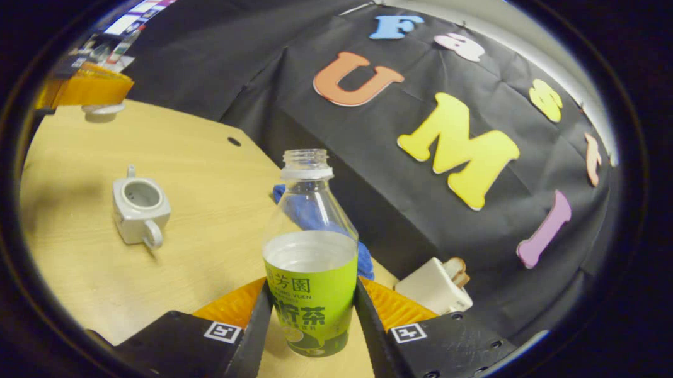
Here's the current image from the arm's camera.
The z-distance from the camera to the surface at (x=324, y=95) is 0.751 m.
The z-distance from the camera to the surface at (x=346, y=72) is 0.744 m.
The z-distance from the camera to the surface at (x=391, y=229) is 0.618 m.
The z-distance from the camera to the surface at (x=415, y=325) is 0.067 m.
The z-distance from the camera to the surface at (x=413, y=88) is 0.657 m.
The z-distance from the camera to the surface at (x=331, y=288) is 0.103 m.
